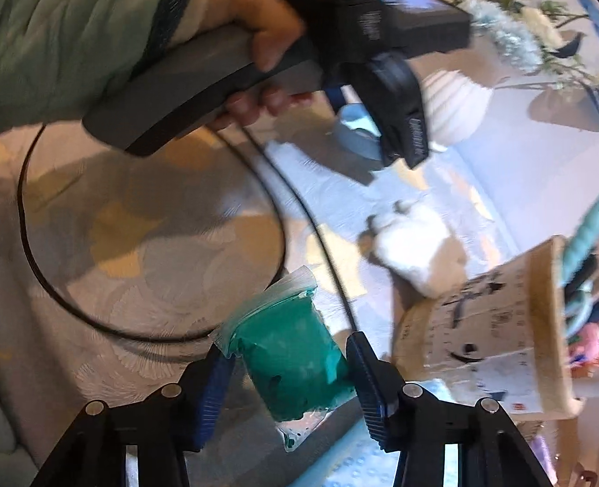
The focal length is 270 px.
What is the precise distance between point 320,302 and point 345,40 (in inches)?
5.87

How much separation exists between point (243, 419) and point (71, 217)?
178 millimetres

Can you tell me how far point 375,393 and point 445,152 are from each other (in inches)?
14.77

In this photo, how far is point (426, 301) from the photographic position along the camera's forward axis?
18.4 centimetres

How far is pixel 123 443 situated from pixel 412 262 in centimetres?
19.9

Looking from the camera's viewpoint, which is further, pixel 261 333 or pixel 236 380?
pixel 236 380

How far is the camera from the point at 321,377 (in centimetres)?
9.2

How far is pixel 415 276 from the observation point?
19.0cm

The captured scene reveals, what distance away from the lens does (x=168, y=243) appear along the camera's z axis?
0.160 meters

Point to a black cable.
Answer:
[153, 339]

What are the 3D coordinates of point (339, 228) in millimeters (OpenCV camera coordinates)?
(30, -12, 206)

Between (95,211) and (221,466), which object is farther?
(95,211)

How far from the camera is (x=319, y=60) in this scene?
0.381 feet

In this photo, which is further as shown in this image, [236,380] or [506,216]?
[506,216]

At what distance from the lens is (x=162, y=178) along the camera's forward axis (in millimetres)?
181

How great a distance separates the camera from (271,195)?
201mm

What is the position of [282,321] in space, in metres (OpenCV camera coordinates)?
(-0.006, 0.029, 0.100)

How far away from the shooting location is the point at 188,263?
15.8 centimetres
